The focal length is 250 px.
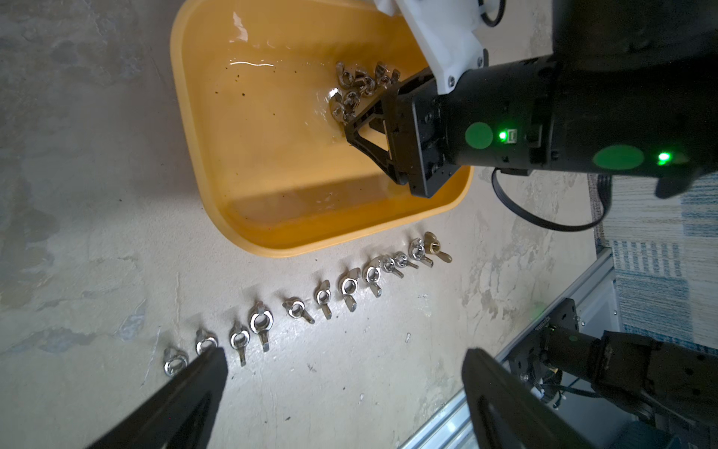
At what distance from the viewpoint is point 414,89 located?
0.499 ft

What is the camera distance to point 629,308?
567 mm

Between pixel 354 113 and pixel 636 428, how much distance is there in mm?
871

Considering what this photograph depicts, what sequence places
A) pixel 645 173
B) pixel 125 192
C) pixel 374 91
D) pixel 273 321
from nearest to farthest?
pixel 645 173 < pixel 125 192 < pixel 273 321 < pixel 374 91

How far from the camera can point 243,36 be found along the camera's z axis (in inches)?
7.46

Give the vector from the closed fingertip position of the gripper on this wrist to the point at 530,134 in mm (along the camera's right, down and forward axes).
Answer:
(92, -90, 31)

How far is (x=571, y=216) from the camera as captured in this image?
1.571ft

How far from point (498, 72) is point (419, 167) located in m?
0.061

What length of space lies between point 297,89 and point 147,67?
0.113m

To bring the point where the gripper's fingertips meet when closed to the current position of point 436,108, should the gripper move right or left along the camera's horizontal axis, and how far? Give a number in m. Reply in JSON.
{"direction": "right", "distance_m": 0.055}

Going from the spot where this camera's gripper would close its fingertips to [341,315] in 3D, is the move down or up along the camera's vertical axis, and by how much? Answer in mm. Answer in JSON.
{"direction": "down", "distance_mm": 43}

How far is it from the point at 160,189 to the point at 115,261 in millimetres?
56

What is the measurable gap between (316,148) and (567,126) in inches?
7.23

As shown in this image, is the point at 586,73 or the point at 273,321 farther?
the point at 273,321

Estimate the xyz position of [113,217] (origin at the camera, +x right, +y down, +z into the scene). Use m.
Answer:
(-0.165, 0.000, 0.177)

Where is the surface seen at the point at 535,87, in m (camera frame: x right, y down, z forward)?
(0.091, -0.059, 0.121)

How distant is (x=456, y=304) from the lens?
1.101 ft

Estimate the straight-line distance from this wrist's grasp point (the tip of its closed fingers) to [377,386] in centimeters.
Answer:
22.4

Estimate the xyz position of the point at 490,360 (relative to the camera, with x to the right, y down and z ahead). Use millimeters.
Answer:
(49, 46, 87)

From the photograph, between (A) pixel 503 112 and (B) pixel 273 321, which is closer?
(A) pixel 503 112

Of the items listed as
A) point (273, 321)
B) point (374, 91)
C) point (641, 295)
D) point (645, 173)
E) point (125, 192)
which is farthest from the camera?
point (641, 295)

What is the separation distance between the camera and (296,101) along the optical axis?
0.233 meters

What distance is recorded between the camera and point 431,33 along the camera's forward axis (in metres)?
0.138

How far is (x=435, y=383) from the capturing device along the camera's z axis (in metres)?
0.319

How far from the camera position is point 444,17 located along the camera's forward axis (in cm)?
13.9

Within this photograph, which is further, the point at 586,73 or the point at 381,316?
the point at 381,316

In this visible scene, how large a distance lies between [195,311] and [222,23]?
0.198 metres
